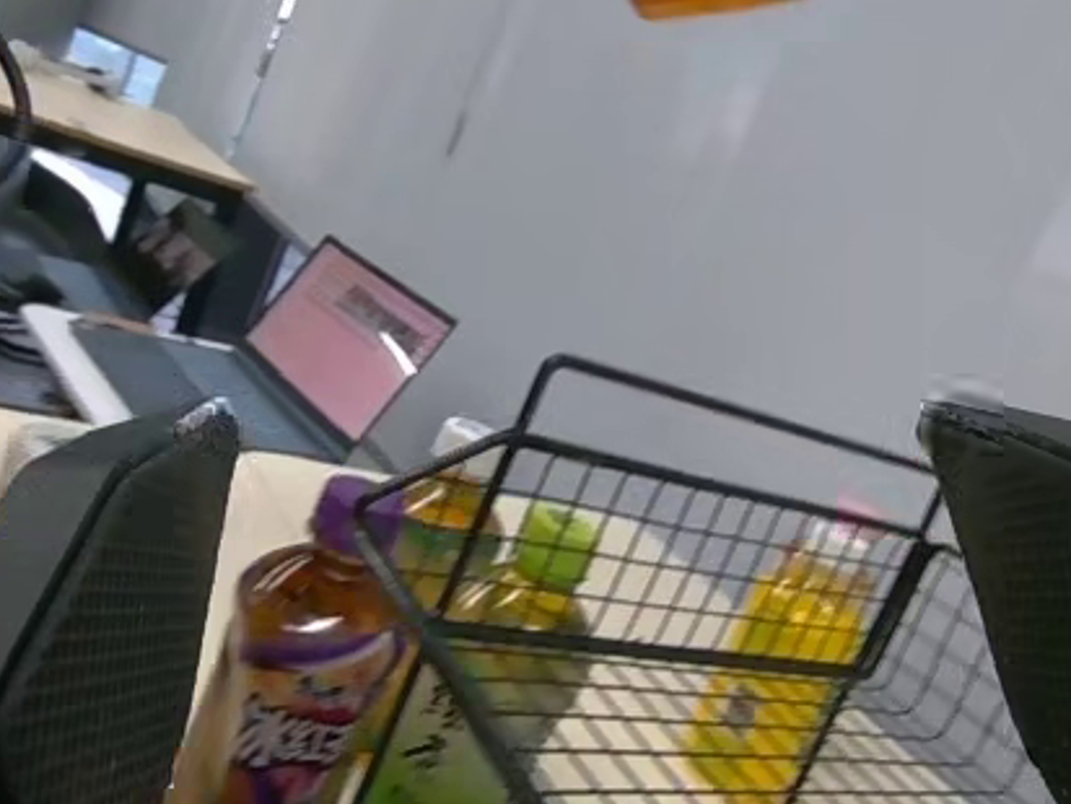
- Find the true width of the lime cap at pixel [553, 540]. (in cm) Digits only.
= 2.8
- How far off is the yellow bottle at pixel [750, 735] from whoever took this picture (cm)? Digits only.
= 52.2
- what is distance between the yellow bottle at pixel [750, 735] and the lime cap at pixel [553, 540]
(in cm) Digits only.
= 22.7
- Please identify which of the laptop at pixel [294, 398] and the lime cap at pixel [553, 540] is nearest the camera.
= lime cap
